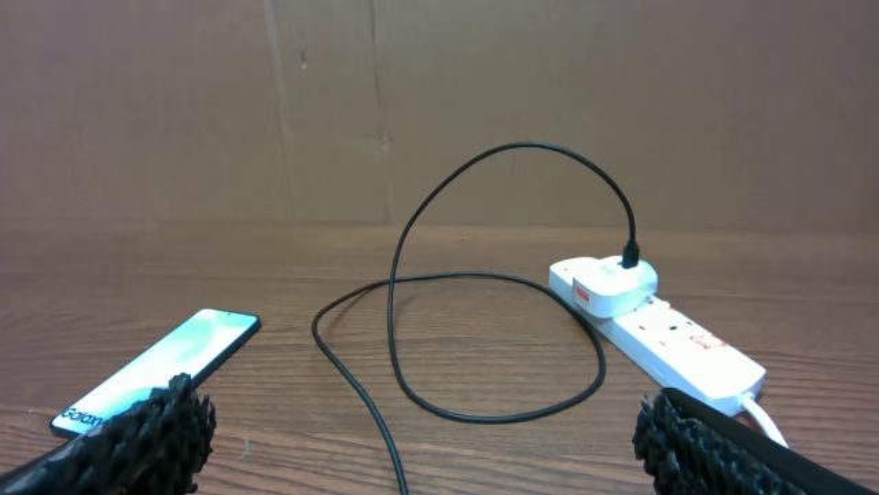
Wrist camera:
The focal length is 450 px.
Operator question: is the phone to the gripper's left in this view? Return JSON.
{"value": true}
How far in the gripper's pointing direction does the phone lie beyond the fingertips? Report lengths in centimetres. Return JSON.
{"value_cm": 25.1}
